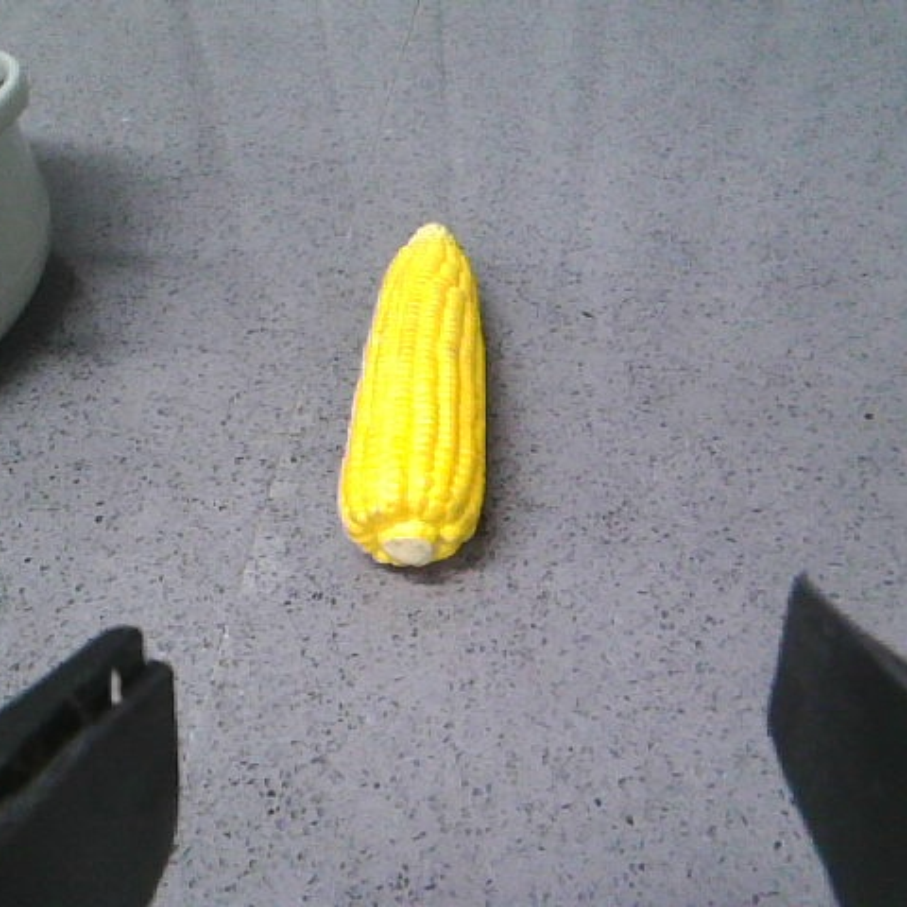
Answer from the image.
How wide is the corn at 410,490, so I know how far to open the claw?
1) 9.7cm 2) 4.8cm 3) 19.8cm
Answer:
2)
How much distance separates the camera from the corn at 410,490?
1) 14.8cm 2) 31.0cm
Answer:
2)
